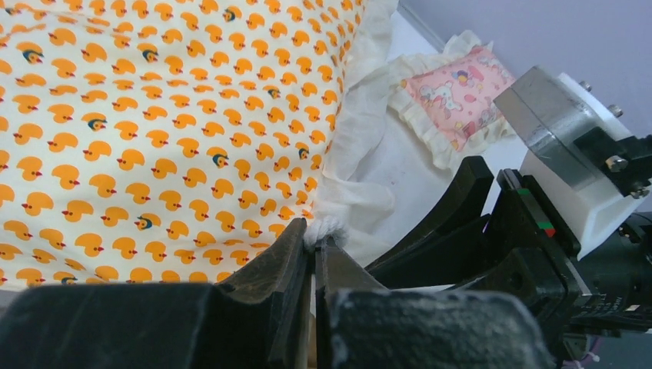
What's the z-distance of pixel <527, 277> from the camera?
A: 13.3 centimetres
B: 8.9 centimetres
A
From where this photo was taken, how far away is pixel <543, 49>?
A: 54.5 centimetres
B: 249.1 centimetres
C: 532.6 centimetres
D: 116.5 centimetres
A
camera-to-pixel <419, 195> minus camera-to-pixel <472, 205>?
A: 30.6 centimetres
B: 64.6 centimetres
C: 288.2 centimetres
D: 136.5 centimetres
A
Which has more distance from the camera: pixel <630, 289> or pixel <405, 129>?
A: pixel <630, 289>
B: pixel <405, 129>
B
